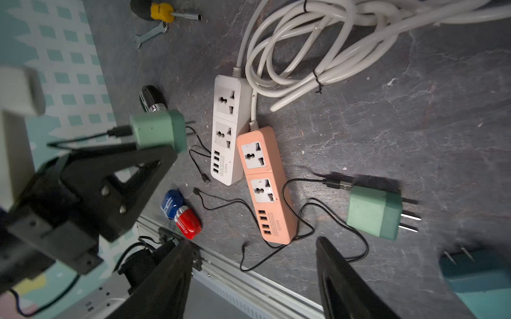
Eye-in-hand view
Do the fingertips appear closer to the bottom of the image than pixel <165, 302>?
No.

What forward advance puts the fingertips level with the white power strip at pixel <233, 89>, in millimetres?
197 mm.

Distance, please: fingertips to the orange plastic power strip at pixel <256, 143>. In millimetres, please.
165 mm.

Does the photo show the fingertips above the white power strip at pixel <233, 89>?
No.

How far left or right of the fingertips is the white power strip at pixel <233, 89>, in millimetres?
27 mm left.

